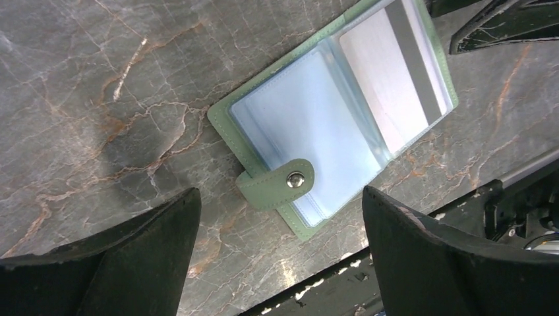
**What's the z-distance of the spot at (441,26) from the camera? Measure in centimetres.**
approx. 20.5 centimeters

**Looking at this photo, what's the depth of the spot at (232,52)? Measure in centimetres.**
approx. 15.2 centimeters

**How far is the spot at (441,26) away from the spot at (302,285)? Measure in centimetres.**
approx. 21.2 centimeters

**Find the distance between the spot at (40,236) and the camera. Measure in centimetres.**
approx. 13.4 centimeters

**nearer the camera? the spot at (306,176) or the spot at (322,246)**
the spot at (306,176)

